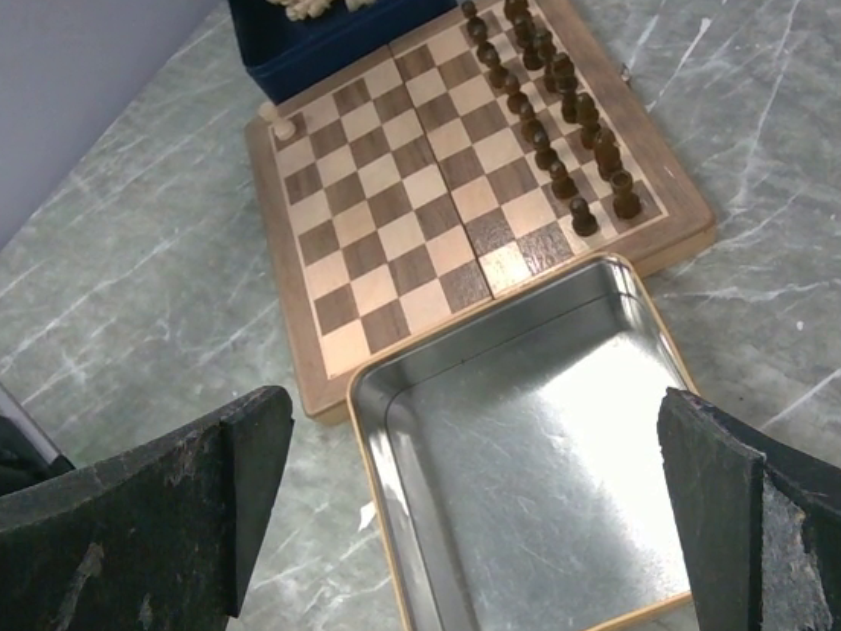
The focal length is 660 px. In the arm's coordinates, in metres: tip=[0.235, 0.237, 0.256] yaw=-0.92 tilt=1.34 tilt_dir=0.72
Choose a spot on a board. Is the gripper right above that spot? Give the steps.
Board: pixel (416, 217)
Spot straight below the gripper: (619, 548)
Gap right in the picture ~ -0.122 m
Gap up in the picture ~ 0.223 m
Picture right, in the arm's axes = (cos(yaw), sin(yaw)) = (cos(-0.92), sin(-0.92)) = (0.606, -0.796)
Picture up, in the arm's axes = (-sin(yaw), cos(yaw)) = (0.796, 0.606)
Move = gap right * picture right + gap up * picture up = -0.122 * (0.606, -0.796) + 0.223 * (0.796, 0.606) = (0.104, 0.232) m
Goal = tip + move = (0.235, 0.237) + (0.104, 0.232) = (0.339, 0.469) m
Length of the move = sqrt(0.104**2 + 0.232**2) = 0.254 m
Lined up (within 0.02 m)? 0.254 >= 0.02, so no
